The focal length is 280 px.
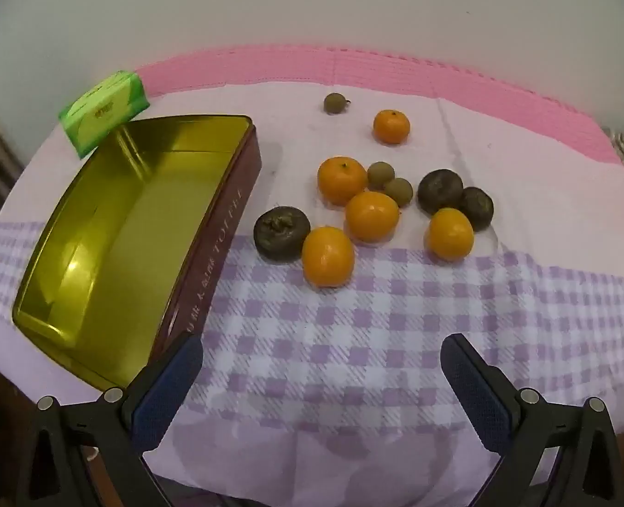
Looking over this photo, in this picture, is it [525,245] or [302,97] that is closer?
[525,245]

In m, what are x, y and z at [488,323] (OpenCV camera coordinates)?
(0.139, 0.056, 0.188)

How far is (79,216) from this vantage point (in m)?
0.235

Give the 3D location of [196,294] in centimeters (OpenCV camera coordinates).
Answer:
(-8.1, 2.9, 18.6)

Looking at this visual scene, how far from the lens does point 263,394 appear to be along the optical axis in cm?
17.9

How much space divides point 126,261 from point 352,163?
236 millimetres

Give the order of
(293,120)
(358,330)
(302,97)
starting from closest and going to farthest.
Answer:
(358,330), (293,120), (302,97)

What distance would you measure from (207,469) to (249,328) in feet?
0.383

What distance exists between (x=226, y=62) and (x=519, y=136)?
1.647 feet

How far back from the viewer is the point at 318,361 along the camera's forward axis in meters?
0.189

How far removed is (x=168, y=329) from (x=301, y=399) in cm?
9.9

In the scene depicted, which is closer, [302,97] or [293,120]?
[293,120]

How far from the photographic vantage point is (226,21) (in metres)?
0.341

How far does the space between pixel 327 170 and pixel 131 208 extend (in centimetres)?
21.7

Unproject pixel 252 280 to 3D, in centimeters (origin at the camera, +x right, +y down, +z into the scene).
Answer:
(-4.8, 2.2, 22.4)

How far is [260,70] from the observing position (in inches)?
16.41

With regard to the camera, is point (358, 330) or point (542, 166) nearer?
point (358, 330)

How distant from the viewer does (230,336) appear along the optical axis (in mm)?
201

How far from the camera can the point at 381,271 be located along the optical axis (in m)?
0.220

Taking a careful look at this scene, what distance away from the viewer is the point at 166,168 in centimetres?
28.5

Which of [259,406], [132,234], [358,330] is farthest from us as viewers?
[132,234]

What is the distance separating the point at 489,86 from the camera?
1.193ft

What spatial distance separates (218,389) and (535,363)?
25.2cm
